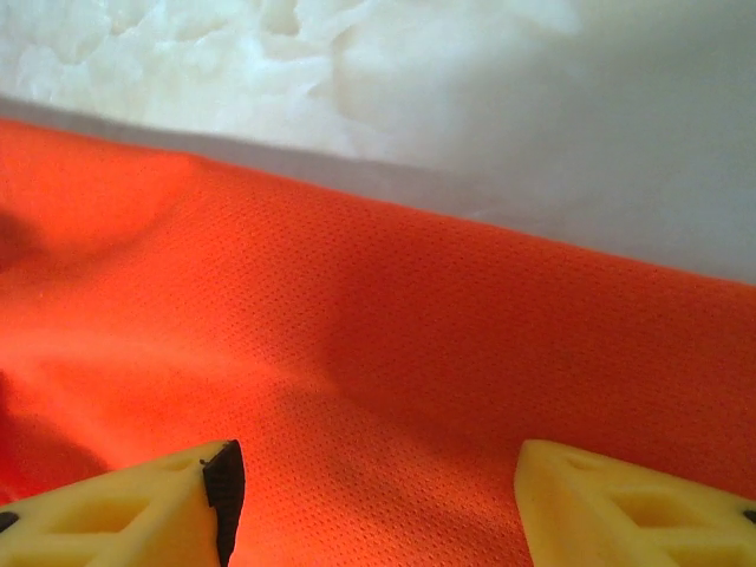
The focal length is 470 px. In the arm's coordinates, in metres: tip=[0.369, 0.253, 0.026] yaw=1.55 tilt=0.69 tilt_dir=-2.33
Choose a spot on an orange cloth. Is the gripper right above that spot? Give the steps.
Orange cloth: at (379, 347)
Going straight down, the gripper lands at: (403, 450)
Error right in the image ≈ -0.006 m
Error up in the image ≈ 0.022 m
Image right, in the arm's axes = (cos(yaw), sin(yaw)) = (cos(1.55), sin(1.55)) = (0.021, 1.000)
Image up, in the arm's axes = (-sin(yaw), cos(yaw)) = (-1.000, 0.021)
Move = error right × image right + error up × image up = -0.006 × (0.021, 1.000) + 0.022 × (-1.000, 0.021) = (-0.022, -0.006) m
Goal = tip + move = (0.369, 0.253) + (-0.022, -0.006) = (0.347, 0.247) m
Length of the move = √((-0.022)² + (-0.006)²) = 0.023 m
Lined up (within 0.02 m)? 0.023 ≥ 0.02, so no
